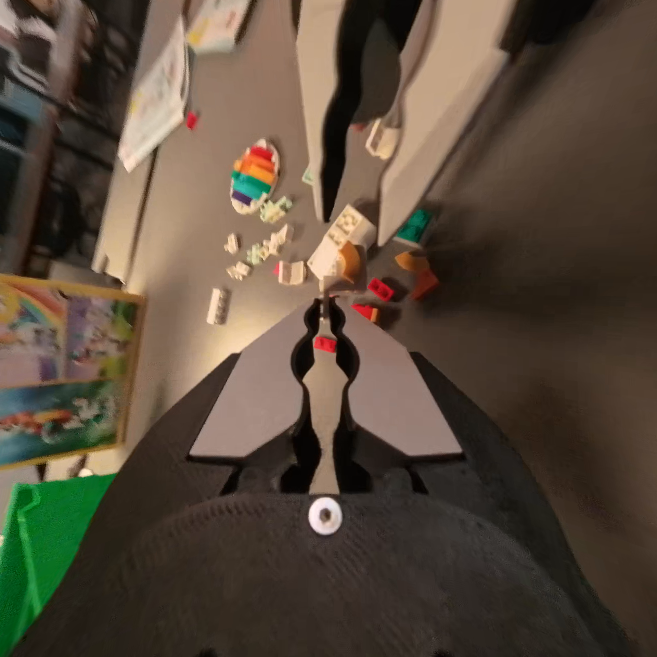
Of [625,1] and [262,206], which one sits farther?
[262,206]

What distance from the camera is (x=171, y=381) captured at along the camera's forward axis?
11.77 inches

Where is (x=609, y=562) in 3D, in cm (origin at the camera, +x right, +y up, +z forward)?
(10.5, -8.7, 10.3)

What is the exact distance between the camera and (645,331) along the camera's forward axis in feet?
0.34

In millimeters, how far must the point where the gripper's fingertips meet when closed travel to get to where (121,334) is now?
311

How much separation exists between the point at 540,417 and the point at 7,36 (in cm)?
555.5

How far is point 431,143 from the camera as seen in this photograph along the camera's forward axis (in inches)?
3.55

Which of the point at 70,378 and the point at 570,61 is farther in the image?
the point at 70,378

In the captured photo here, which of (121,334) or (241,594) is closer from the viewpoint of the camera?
(241,594)

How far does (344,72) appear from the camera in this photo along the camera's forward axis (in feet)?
0.33

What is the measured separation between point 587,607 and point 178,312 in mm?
342

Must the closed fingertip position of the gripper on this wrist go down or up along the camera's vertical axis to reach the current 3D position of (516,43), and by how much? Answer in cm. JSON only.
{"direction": "up", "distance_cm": 6.2}

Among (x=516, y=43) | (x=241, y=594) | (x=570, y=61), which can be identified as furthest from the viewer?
(x=570, y=61)

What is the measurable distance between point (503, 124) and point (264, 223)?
0.573 feet

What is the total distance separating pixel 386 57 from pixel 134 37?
2165 millimetres

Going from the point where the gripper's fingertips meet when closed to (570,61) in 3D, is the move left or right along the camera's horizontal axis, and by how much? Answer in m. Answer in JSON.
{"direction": "right", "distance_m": 0.110}

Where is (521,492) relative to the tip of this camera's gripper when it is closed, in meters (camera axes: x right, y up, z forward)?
(0.040, -0.049, -0.094)

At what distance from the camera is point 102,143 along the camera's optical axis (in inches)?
129.44

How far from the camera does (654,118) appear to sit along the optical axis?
0.356 feet

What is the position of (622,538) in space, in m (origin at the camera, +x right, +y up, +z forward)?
(0.109, -0.078, 0.102)

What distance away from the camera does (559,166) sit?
124 mm

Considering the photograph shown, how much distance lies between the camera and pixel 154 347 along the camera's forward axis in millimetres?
330

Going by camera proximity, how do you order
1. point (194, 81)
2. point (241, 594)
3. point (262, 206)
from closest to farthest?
point (241, 594) < point (262, 206) < point (194, 81)

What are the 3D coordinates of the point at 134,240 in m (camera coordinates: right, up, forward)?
(-0.280, 0.128, 0.399)

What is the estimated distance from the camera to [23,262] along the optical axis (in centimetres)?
160.7

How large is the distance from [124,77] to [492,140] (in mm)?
4680

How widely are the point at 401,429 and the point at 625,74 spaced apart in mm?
174
